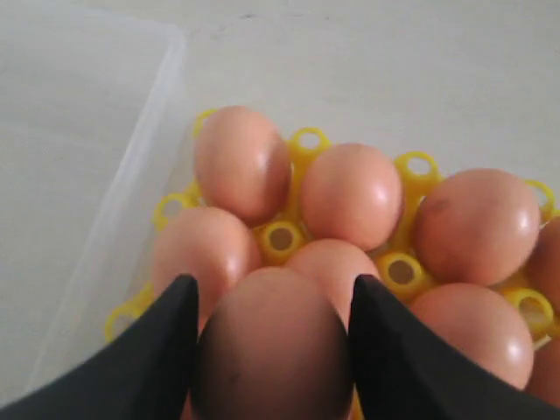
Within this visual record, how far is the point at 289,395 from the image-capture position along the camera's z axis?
9.3cm

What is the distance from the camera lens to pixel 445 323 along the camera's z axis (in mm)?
138

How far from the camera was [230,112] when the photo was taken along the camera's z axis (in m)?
0.178

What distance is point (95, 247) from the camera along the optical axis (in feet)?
0.707

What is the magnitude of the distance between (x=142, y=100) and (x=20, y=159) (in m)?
0.071

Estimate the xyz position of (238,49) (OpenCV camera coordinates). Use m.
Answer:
(-0.025, -0.089, 0.269)

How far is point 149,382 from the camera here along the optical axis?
7.5 centimetres

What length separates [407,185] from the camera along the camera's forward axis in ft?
0.582

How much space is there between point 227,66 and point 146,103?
0.174ft

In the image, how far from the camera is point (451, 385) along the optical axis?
0.069m

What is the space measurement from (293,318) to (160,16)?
24.1 cm

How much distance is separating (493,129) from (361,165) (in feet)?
0.435

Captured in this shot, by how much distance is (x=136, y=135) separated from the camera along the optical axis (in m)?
0.241

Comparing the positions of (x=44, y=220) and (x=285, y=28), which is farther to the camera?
(x=285, y=28)

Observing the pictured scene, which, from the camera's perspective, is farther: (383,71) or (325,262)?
(383,71)

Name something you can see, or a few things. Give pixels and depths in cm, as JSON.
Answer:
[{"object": "held egg", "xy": [273, 359], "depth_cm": 9.6}]

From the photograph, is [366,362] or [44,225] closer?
[366,362]

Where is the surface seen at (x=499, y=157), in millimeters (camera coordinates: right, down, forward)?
(123, -19, 242)
